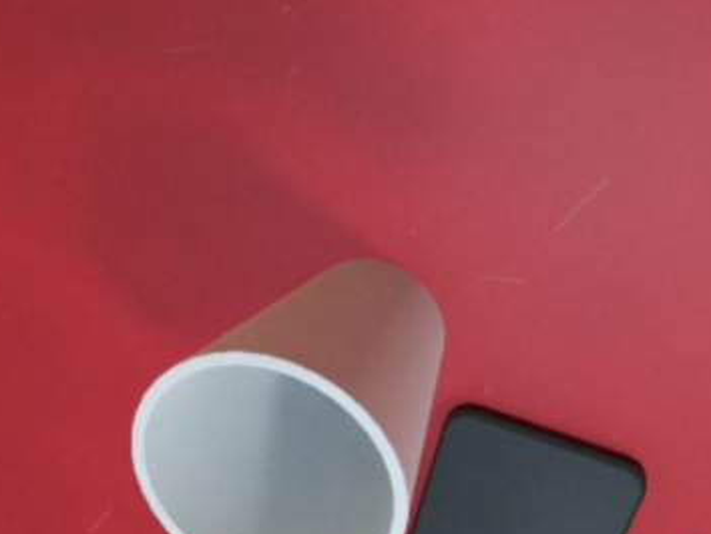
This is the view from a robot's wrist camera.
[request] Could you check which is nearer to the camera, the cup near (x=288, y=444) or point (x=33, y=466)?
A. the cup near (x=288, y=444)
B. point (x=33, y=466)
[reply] A
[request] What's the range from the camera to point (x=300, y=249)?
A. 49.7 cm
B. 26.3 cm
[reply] B
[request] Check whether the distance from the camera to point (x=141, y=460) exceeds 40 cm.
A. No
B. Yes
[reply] A
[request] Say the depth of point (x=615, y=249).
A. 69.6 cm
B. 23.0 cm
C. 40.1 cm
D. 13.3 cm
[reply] B
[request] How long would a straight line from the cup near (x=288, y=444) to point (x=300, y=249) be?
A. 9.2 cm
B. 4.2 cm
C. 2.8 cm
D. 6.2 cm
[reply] D
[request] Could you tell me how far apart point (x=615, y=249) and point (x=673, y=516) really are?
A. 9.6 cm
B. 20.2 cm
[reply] A
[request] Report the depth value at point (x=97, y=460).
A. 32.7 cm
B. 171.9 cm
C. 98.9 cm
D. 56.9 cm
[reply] A
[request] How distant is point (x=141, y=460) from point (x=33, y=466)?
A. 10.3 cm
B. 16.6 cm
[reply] B
